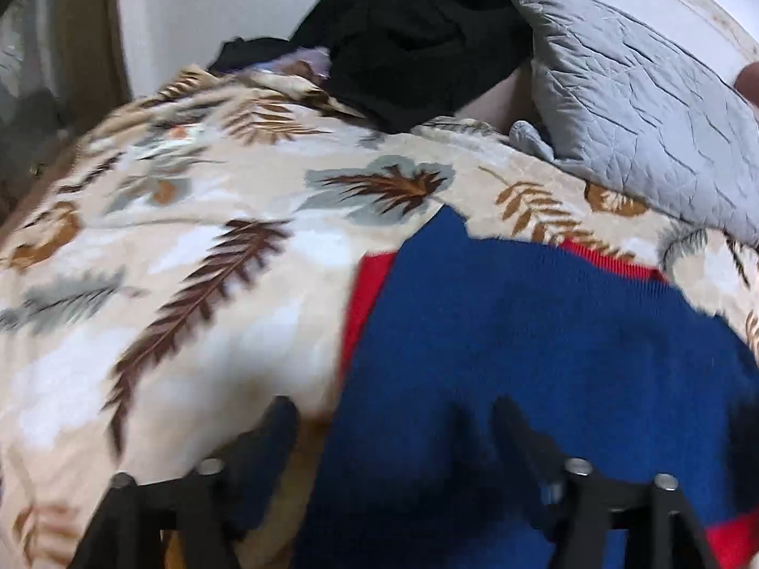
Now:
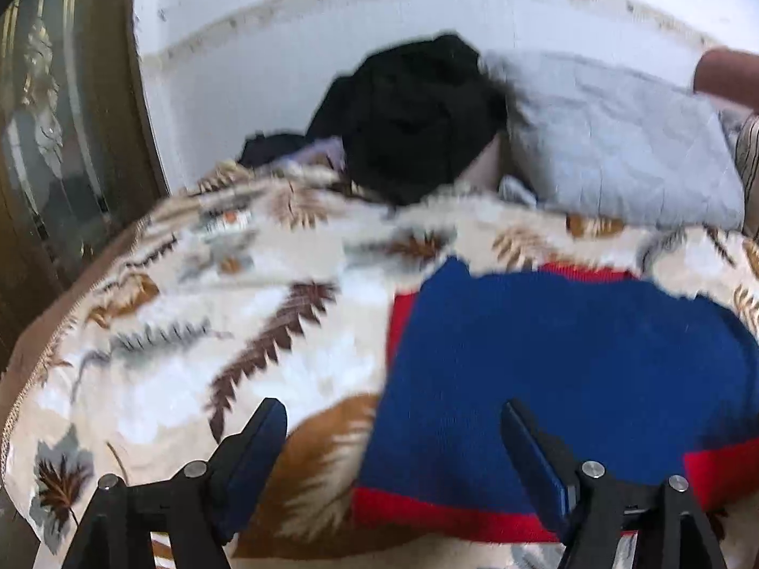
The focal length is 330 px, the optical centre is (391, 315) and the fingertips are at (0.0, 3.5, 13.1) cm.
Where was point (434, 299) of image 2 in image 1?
[417, 264]
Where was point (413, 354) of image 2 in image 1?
[380, 340]
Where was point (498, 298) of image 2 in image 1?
[499, 272]
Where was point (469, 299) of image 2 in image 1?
[463, 268]
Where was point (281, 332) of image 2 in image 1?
[204, 293]
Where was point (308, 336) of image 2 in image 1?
[238, 305]
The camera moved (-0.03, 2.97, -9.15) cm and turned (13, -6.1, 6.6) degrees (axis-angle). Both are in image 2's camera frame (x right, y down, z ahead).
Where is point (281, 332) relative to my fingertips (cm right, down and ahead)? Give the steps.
In image 1: (204, 293)
Lens distortion: significant, but it mostly cancels in the depth
Corrected for the turn = (204, 293) rotated by (-13, 6.1, -6.6) degrees = (248, 387)
Shift in y = 387 - 332 = 55 px
Pixels from centre = 387 - 315 = 72 px
Depth = (focal length × move down - pixels from centre × move ahead) / shift = (330 × 2.97 - 72 × (-9.15)) / 55 = (980.1 - (-658.8)) / 55 = 1638.9 / 55 = 29.8 cm
Right of the camera ≈ -10.3 cm
Down from the camera ≈ 1.6 cm
Offset = (right, down, depth) - fingertips = (-10.3, 1.6, 29.8) - (0.0, 3.5, 13.1) = (-10.3, -1.9, 16.7) cm
Would the fingertips close on that exact spot? no
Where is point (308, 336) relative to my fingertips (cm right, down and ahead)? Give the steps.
In image 1: (238, 305)
Lens distortion: small
Corrected for the turn = (238, 305) rotated by (-13, 6.1, -6.6) degrees = (280, 395)
Shift in y = 395 - 336 = 59 px
Pixels from centre = 395 - 315 = 80 px
Depth = (focal length × move down - pixels from centre × move ahead) / shift = (330 × 2.97 - 80 × (-9.15)) / 59 = (980.1 - (-732)) / 59 = 1712.1 / 59 = 29.0 cm
Right of the camera ≈ -7.4 cm
Down from the camera ≈ 2.0 cm
Offset = (right, down, depth) - fingertips = (-7.4, 2.0, 29.0) - (0.0, 3.5, 13.1) = (-7.4, -1.5, 15.9) cm
Would the fingertips close on that exact spot? no
